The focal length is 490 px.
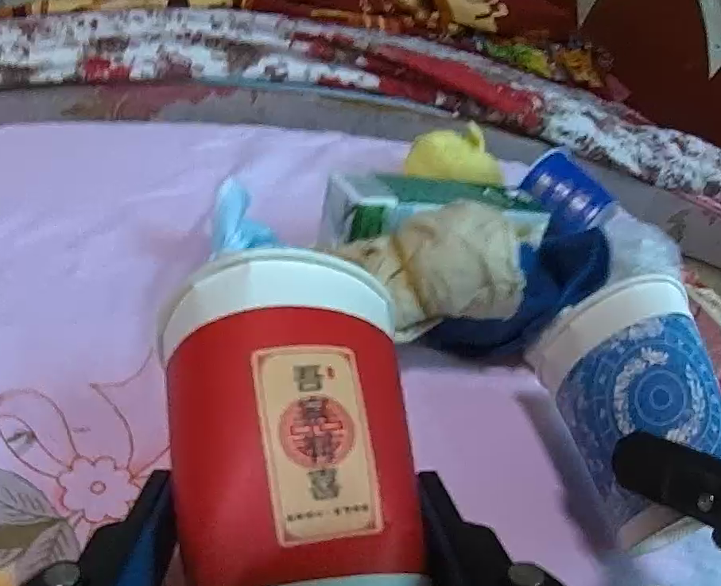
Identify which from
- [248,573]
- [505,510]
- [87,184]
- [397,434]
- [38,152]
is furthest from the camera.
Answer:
[38,152]

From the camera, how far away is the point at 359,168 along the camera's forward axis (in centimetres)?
40.4

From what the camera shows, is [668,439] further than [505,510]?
No

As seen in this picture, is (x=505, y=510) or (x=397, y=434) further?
(x=505, y=510)

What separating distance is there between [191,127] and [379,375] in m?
0.399

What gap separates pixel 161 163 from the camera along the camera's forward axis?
1.133 ft

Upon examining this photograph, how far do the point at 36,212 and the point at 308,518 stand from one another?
0.273m

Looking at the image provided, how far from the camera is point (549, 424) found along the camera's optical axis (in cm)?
20.3

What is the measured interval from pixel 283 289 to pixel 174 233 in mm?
180

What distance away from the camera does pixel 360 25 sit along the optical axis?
46.75 inches

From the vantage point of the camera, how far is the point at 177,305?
114 mm

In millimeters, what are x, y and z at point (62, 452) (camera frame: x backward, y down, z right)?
(-134, 51, -99)

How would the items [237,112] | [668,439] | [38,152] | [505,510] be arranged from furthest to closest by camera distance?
[237,112] > [38,152] > [505,510] > [668,439]

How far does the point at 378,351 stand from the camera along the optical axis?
11.3cm

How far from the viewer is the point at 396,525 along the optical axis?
0.297ft

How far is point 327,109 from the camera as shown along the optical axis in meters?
0.510

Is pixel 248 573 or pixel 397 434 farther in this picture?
pixel 397 434

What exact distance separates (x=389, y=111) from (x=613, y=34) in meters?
1.354

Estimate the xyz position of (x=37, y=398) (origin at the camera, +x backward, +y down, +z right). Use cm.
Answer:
(-14.8, 3.6, -11.8)

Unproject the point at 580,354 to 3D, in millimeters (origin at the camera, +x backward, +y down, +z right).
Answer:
(-167, 20, 82)

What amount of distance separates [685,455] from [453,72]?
0.546 metres

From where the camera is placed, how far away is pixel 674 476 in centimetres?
11.2

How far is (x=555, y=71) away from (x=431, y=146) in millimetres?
1183
